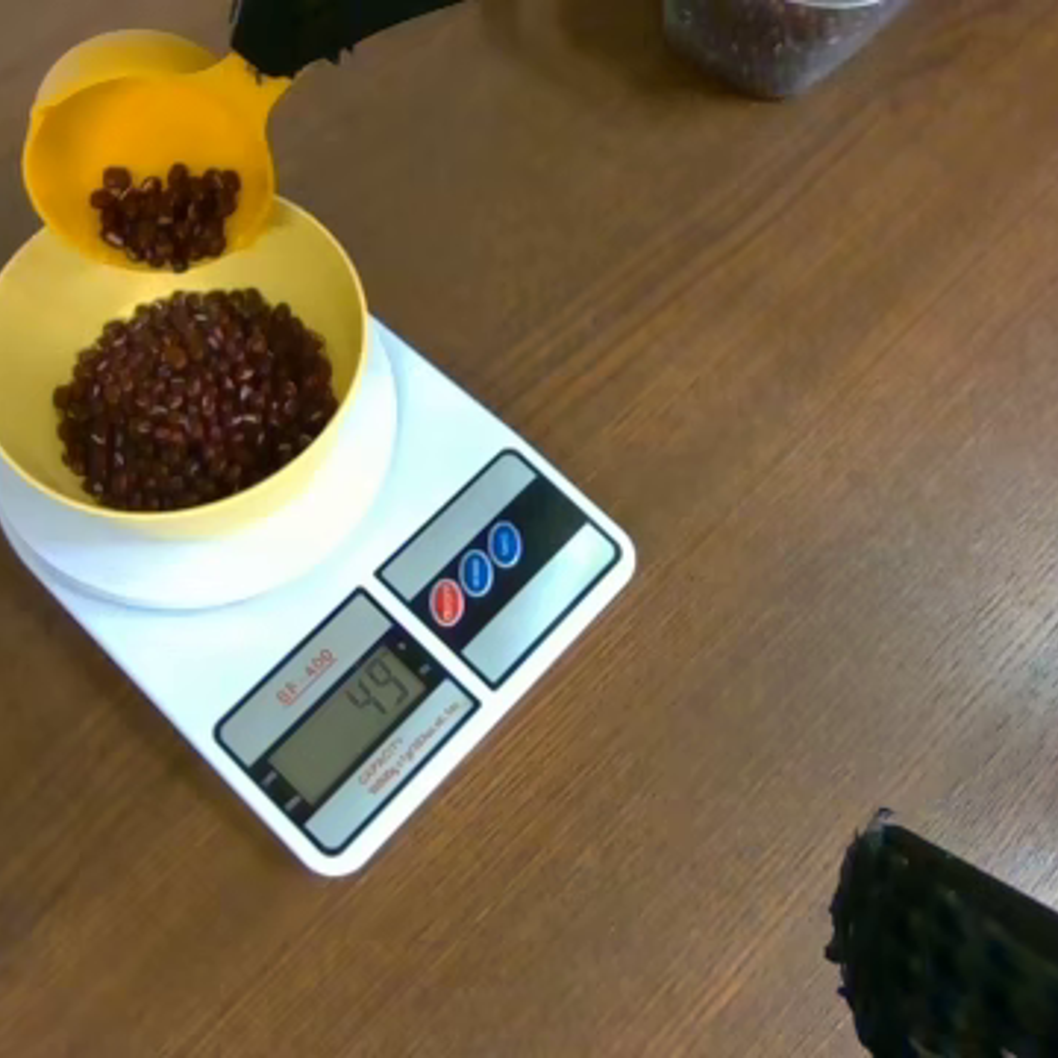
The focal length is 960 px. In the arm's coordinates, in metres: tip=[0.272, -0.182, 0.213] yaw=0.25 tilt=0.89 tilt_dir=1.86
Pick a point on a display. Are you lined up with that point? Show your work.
Display: pixel (360, 709)
Going straight down, the gripper lands at: (437, 937)
Offset right in the picture ≈ -0.024 m
Offset up in the picture ≈ 0.067 m
Picture right, in the arm's axes = (cos(yaw), sin(yaw)) = (cos(0.25), sin(0.25)) = (0.969, 0.247)
Picture up, in the arm's axes = (-sin(yaw), cos(yaw)) = (-0.247, 0.969)
Move = offset right * picture right + offset up * picture up = -0.024 * (0.969, 0.247) + 0.067 * (-0.247, 0.969) = (-0.040, 0.059) m
Goal = tip + move = (0.272, -0.182) + (-0.040, 0.059) = (0.232, -0.123) m
Distance to move = sqrt((-0.040)^2 + 0.059^2) = 0.071 m
Lined up (within 0.02 m)? 0.071 >= 0.02, so no
